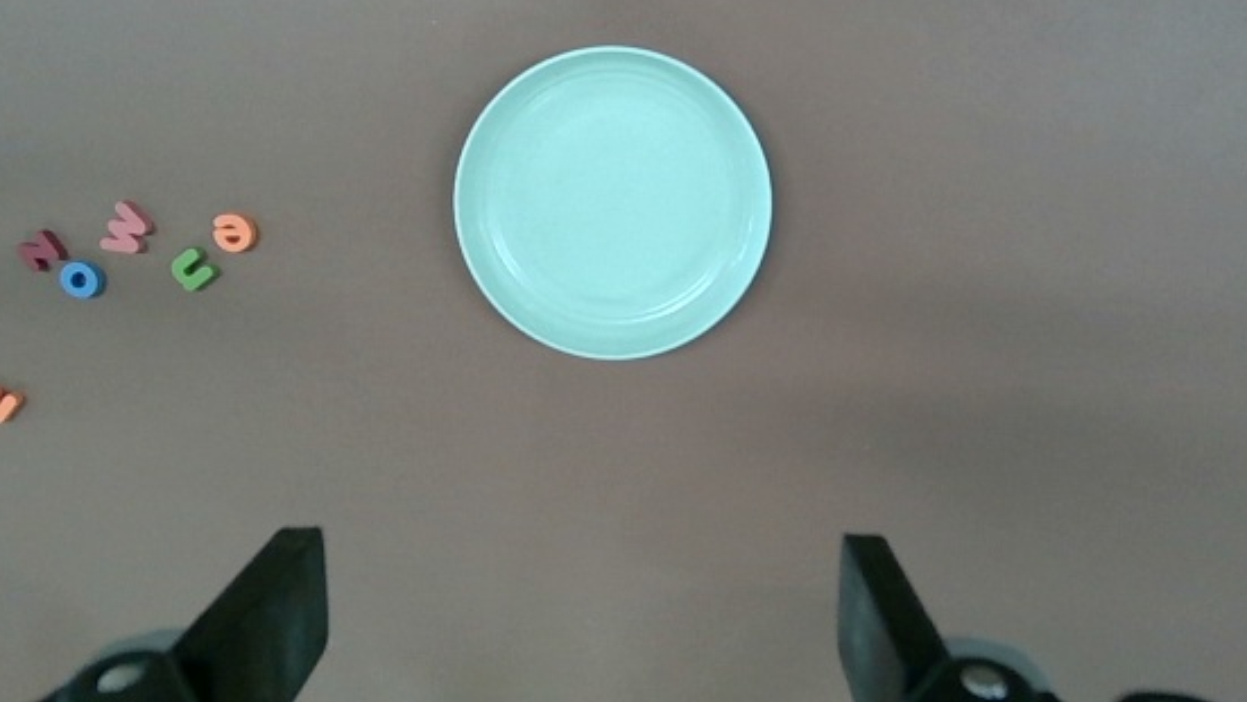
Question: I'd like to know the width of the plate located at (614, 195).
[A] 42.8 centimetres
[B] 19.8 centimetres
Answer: B

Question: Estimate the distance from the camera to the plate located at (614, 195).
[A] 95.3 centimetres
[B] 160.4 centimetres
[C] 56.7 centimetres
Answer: C

